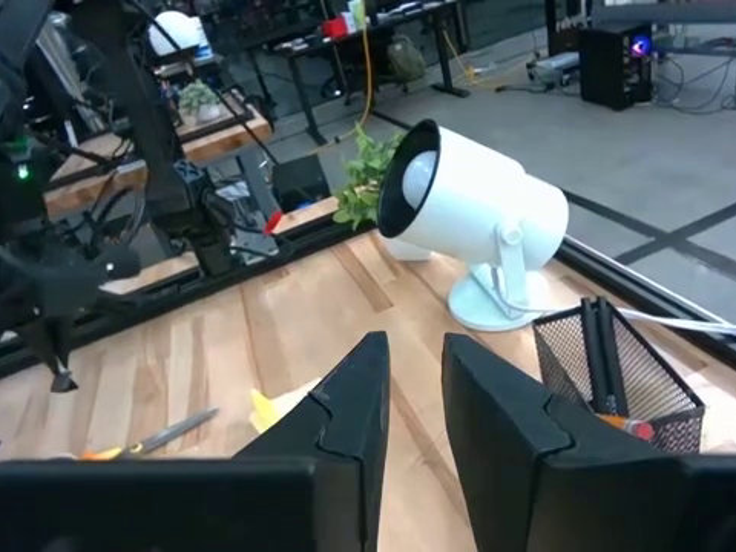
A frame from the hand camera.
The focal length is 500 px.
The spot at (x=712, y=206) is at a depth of two hundred three centimetres.
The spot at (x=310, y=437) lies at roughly six centimetres from the camera.
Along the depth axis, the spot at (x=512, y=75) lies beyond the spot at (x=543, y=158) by one hundred sixty centimetres.
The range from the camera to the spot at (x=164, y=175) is sixty-two centimetres.
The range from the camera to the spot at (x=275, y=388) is fifty centimetres.
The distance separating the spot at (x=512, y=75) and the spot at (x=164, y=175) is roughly four hundred fifty-two centimetres.
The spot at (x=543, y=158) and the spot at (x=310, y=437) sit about three hundred ten centimetres from each other.
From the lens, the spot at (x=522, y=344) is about forty-six centimetres away.
